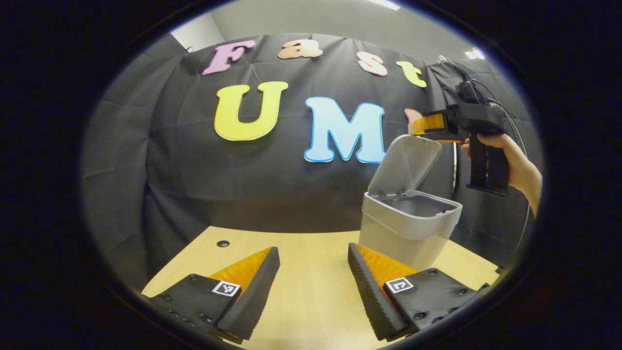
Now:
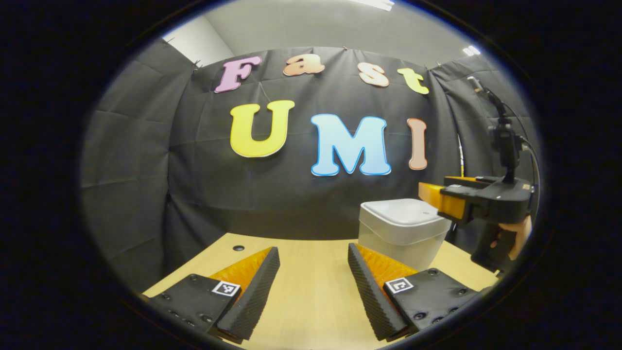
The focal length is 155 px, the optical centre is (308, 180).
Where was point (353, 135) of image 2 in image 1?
[349, 120]
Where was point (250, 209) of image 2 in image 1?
[234, 200]
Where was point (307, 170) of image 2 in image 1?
[299, 156]
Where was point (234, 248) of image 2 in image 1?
[218, 243]
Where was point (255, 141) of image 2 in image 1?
[242, 123]
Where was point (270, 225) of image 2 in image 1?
[257, 217]
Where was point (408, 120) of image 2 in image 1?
[405, 110]
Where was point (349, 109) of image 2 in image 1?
[346, 94]
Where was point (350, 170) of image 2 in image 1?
[345, 157]
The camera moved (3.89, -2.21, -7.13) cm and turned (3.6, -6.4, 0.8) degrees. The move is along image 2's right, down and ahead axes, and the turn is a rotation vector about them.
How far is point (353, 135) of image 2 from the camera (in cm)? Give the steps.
Same point in image 1: (349, 120)
Lens distortion: too large to triangulate
Depth by eye ≈ 72.7 cm
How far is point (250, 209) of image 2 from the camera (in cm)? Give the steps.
Same point in image 1: (234, 200)
Lens distortion: too large to triangulate
Depth by eye ≈ 74.8 cm
